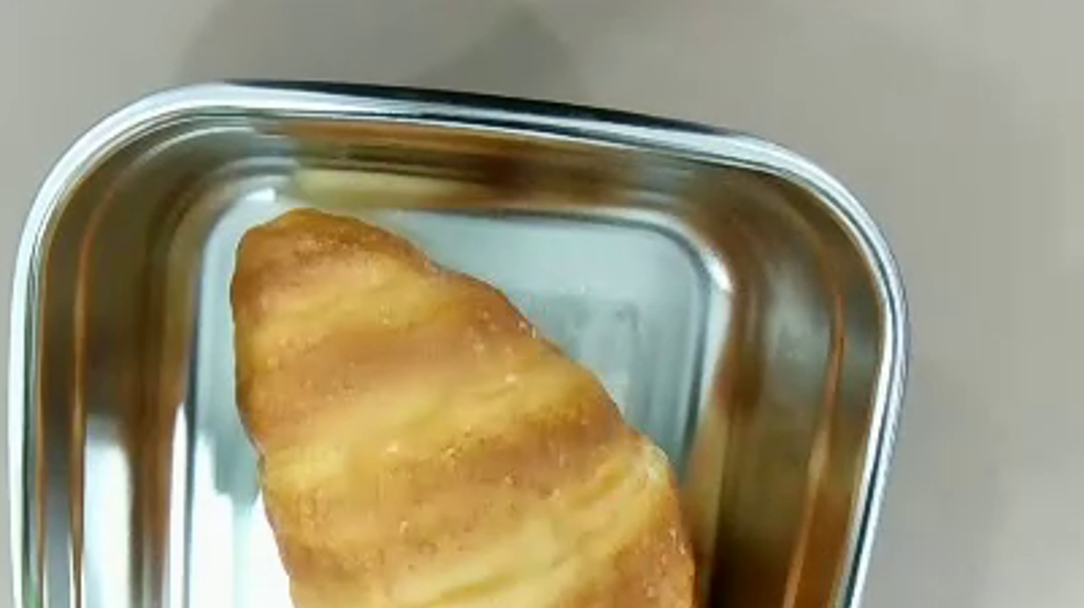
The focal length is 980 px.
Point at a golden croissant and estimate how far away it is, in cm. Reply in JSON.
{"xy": [463, 536], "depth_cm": 14.1}
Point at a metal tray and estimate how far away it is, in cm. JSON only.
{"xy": [95, 387], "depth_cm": 15.3}
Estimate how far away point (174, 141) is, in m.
0.134
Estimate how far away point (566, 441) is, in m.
0.144
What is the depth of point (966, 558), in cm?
19.5
